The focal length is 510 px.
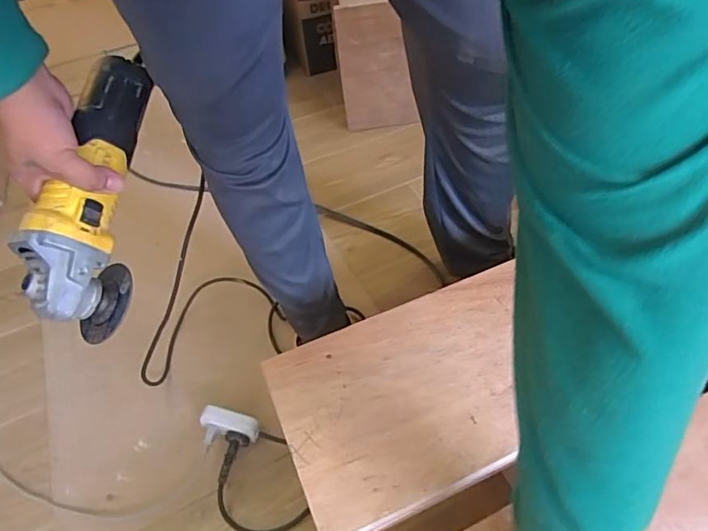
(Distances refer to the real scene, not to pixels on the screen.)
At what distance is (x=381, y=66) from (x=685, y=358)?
107.9 centimetres

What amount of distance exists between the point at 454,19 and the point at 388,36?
0.616 metres

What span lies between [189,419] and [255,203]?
38.1 cm

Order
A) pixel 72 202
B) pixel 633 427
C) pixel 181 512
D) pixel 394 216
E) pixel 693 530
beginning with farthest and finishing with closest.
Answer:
1. pixel 394 216
2. pixel 181 512
3. pixel 72 202
4. pixel 693 530
5. pixel 633 427

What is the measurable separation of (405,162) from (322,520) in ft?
2.800

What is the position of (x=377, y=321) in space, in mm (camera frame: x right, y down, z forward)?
(27, 65, 586)

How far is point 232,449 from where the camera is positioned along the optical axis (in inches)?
27.76

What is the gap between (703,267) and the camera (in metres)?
0.196

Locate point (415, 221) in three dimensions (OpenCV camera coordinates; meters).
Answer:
(0.131, -0.094, 1.077)

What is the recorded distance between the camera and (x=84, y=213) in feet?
1.542

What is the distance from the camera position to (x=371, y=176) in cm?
120.1

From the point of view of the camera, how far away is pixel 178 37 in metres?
0.472

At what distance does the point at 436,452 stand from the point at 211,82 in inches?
16.41

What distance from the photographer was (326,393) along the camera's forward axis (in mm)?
524

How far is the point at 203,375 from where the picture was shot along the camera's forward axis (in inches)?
32.56

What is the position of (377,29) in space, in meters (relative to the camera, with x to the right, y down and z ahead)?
(0.048, -0.490, 1.046)

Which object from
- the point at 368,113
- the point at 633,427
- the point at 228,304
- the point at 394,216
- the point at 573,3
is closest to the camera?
the point at 573,3

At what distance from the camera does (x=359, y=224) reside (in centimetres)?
102.9

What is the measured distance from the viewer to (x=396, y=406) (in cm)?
51.2

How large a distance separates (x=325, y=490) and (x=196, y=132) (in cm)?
38.1

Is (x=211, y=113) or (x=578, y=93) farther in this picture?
(x=211, y=113)

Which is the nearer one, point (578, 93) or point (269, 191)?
point (578, 93)

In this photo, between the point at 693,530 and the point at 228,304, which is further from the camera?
the point at 228,304
